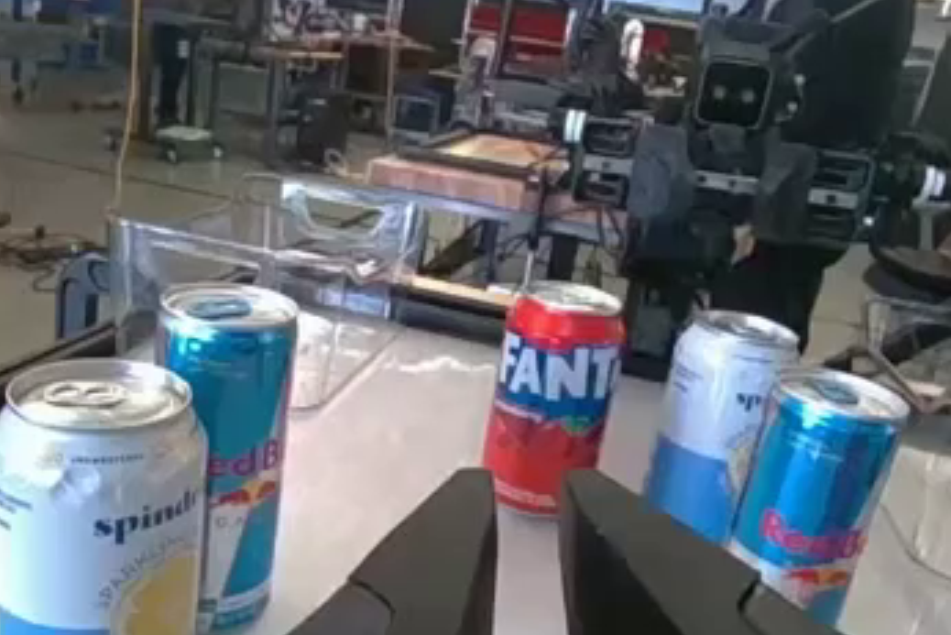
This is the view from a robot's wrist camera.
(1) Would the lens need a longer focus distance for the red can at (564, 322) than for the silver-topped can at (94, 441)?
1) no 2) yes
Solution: 2) yes
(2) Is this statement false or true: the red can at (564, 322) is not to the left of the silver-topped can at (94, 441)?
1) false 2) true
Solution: 2) true
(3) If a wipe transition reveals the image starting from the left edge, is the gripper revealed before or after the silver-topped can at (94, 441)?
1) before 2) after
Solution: 2) after
